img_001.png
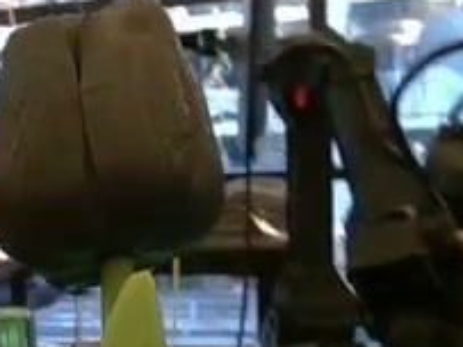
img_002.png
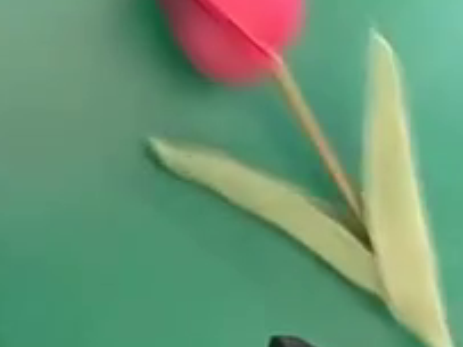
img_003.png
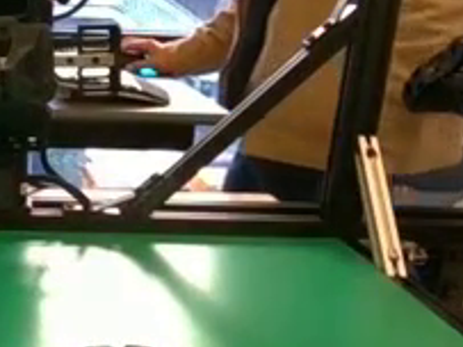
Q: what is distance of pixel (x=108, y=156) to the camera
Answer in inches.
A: It's about 44.4 inches away.
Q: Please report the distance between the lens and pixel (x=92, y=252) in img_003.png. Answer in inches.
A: It's about 27.4 inches away.
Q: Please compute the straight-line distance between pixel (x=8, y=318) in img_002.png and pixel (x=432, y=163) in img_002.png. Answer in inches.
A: ~5.6 inches
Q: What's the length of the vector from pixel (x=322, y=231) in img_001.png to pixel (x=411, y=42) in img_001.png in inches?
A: About 111.1 inches, straight-line.
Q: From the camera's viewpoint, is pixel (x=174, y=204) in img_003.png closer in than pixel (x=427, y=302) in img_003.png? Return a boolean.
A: false
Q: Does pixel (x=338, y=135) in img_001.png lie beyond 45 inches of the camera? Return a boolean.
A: false
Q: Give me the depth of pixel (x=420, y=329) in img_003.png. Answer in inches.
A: It's about 24.3 inches away.
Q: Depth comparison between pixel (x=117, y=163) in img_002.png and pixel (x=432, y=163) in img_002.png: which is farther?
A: It would be pixel (x=432, y=163) in img_002.png.
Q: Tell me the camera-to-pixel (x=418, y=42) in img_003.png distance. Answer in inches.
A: Pixel (x=418, y=42) in img_003.png sits about 38.3 inches away.
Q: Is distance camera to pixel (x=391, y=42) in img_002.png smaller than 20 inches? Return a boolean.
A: true
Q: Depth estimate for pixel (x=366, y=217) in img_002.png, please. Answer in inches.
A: It's 9.2 inches away.
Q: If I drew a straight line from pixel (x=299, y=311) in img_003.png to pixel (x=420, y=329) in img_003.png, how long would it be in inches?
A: Around 3.6 inches.
